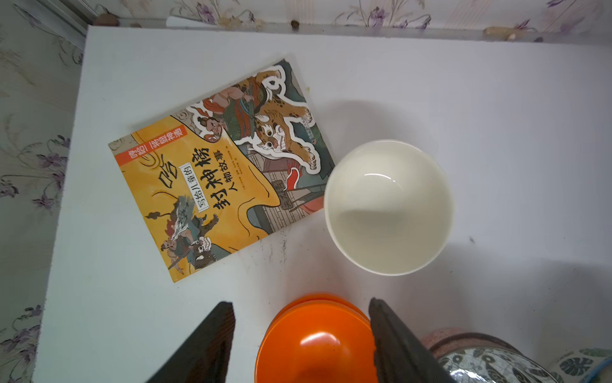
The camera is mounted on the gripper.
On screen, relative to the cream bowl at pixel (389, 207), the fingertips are lower.
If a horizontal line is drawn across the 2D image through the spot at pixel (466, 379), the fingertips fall above it.
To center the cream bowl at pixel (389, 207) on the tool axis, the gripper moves 10.3 cm right and 4.5 cm down.
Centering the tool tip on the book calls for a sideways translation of 10.4 cm left.
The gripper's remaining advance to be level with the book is 17.5 cm.
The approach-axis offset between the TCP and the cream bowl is 15.4 cm.
